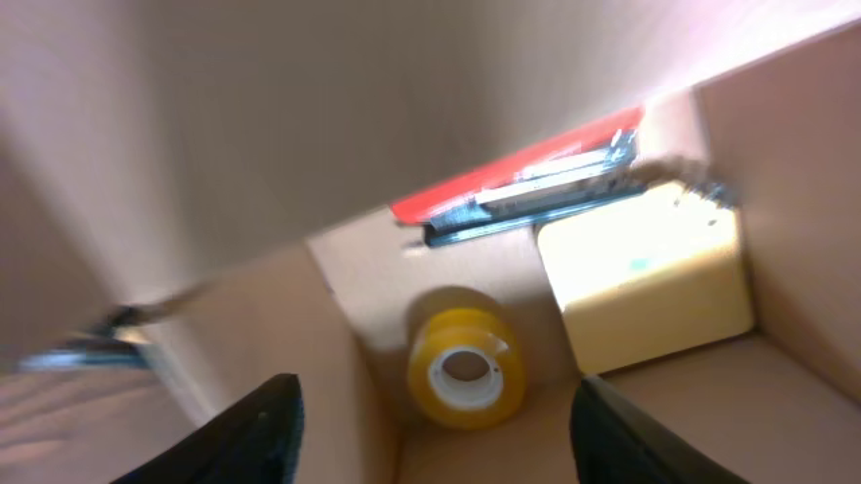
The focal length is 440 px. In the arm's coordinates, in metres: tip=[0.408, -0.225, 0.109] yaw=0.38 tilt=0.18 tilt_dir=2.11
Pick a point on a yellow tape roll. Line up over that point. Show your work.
Yellow tape roll: pixel (474, 404)
Going straight down, the gripper lands at: (438, 252)
Gap right in the image ≈ 0.019 m
Gap up in the image ≈ -0.077 m
Image right, in the arm's axes = (cos(yaw), sin(yaw)) = (cos(0.38), sin(0.38)) = (0.929, 0.371)
Image up, in the arm's axes = (-sin(yaw), cos(yaw)) = (-0.371, 0.929)
Move = gap right × image right + gap up × image up = 0.019 × (0.929, 0.371) + (-0.077) × (-0.371, 0.929) = (0.046, -0.064) m
Goal = tip + move = (0.408, -0.225) + (0.046, -0.064) = (0.454, -0.289) m
Distance to move = √(0.046² + (-0.064)²) = 0.079 m
Lined up already (within 0.02 m)? 0.079 ≥ 0.02, so no
